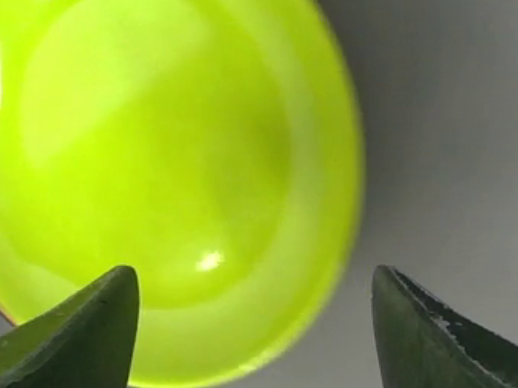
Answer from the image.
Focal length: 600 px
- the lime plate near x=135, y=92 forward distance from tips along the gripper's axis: 0.070 m
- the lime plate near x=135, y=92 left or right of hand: Left
